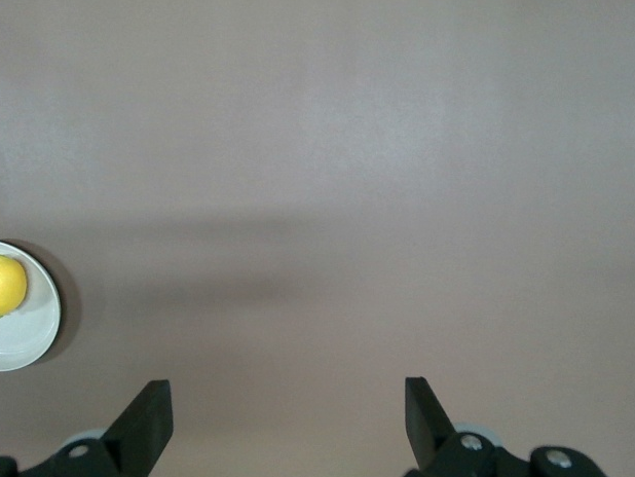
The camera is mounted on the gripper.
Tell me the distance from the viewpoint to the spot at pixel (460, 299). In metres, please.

0.589 m.

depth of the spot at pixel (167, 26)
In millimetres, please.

The spot at pixel (167, 26) sits about 525 mm away.

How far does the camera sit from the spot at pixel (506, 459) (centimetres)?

Somewhere near 10.3 cm.

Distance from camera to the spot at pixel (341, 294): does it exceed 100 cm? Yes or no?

No

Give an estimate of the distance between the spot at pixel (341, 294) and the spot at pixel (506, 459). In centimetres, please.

approx 48.6 cm

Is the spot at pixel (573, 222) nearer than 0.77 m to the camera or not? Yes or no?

Yes

